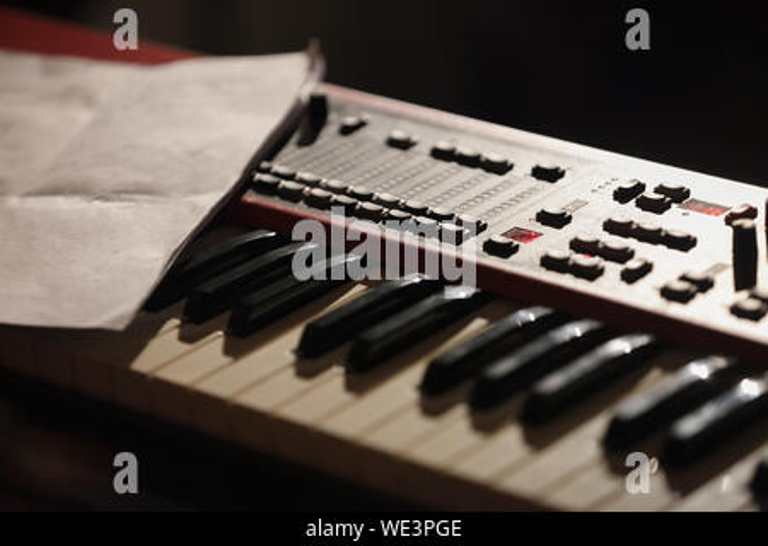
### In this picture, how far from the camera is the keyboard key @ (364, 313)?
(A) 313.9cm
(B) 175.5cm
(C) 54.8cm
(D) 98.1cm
D

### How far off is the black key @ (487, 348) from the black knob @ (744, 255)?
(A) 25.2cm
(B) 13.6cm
B

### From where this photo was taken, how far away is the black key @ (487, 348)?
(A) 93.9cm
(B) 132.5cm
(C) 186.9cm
A

